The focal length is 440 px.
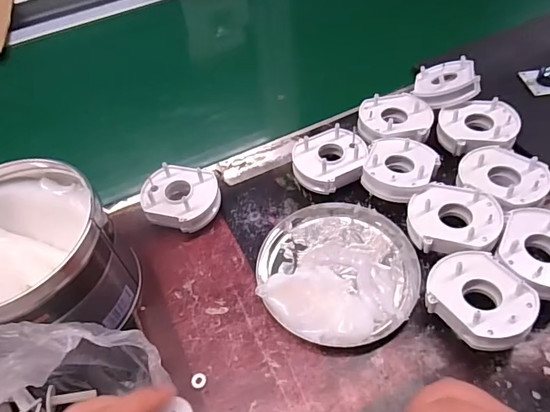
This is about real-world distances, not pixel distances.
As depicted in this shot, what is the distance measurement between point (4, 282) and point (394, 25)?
70.3cm

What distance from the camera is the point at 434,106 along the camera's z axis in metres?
0.440

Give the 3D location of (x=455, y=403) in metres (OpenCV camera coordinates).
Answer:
(0.093, 0.102, 0.228)

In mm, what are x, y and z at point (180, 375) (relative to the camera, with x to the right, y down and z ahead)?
(-70, 125, 324)

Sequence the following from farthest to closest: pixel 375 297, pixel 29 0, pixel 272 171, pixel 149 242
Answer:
pixel 29 0 → pixel 272 171 → pixel 149 242 → pixel 375 297

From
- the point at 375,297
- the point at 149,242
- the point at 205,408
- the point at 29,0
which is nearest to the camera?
the point at 205,408

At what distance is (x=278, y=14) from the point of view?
85.1 centimetres

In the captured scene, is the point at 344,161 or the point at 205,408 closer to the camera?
the point at 205,408

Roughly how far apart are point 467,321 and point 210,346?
0.187 meters

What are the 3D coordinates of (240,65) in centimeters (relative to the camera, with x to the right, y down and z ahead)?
(-6.7, -27.6, 85.6)

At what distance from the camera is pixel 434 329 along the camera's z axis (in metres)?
0.333

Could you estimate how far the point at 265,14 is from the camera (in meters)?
0.849

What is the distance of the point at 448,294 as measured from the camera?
31.4 cm

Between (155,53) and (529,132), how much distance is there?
61.0 cm

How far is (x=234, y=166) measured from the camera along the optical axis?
1.492ft

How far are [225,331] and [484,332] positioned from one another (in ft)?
0.610

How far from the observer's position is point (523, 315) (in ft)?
0.971

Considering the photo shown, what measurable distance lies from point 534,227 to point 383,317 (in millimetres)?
135

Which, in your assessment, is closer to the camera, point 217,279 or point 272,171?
point 217,279

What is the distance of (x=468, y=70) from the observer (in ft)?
1.481

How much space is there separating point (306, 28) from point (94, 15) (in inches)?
14.96

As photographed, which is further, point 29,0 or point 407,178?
point 29,0

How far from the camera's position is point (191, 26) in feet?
2.513
